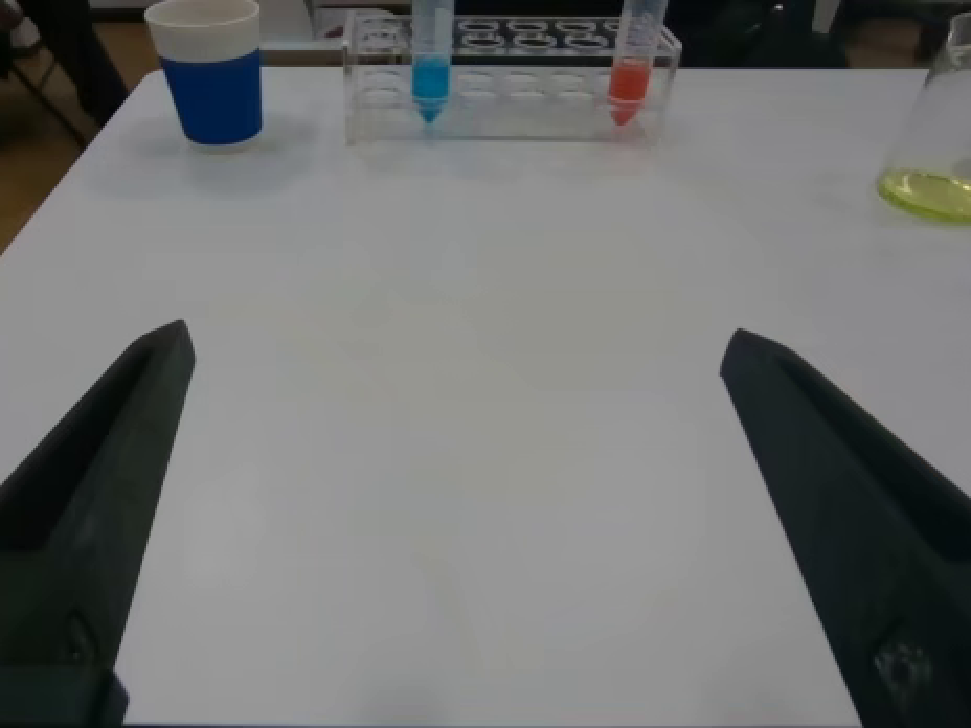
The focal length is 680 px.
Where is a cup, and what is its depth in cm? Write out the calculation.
Location: (204, 30)
Endpoints: (166, 74), (260, 74)
Apparent size = 260 − 166 = 94 px
True size ≈ 6.3 cm
Distance from the camera = focal length × true size ÷ apparent size = 680 × 6.3 ÷ 94 = 45.6 cm
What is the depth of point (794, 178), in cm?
47.3
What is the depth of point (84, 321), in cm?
35.5
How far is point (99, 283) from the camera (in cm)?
37.9
